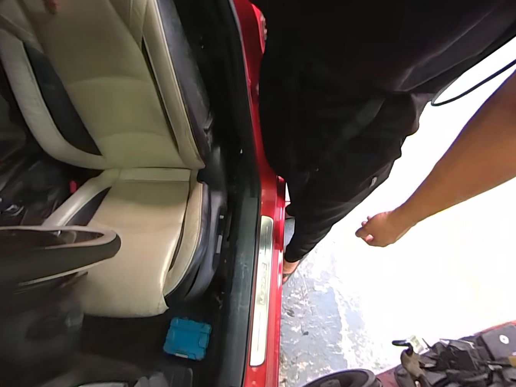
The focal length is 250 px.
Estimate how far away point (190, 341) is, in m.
0.870
